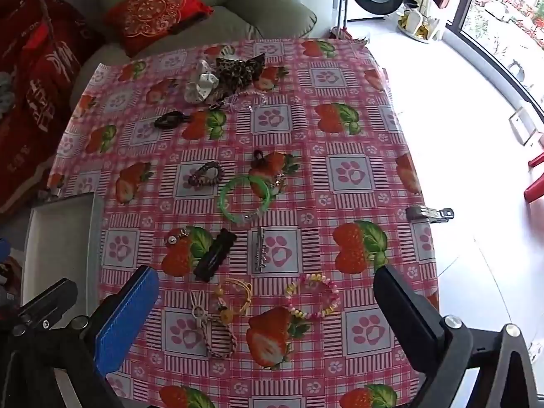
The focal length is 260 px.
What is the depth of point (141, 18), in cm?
80.8
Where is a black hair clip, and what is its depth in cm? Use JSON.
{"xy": [210, 261], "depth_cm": 35.2}
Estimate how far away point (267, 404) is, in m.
0.260
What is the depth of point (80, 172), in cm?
45.1
